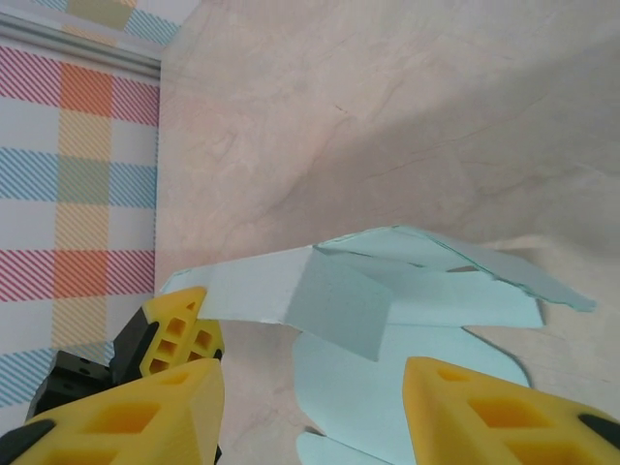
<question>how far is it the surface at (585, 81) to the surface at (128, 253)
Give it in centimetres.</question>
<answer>76 cm</answer>
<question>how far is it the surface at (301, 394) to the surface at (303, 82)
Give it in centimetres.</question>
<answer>30 cm</answer>
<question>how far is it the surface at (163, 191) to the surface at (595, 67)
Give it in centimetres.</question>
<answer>66 cm</answer>
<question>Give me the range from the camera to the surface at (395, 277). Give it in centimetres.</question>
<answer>28 cm</answer>
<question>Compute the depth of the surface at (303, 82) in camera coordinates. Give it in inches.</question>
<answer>15 in</answer>
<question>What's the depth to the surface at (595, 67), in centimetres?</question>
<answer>19 cm</answer>
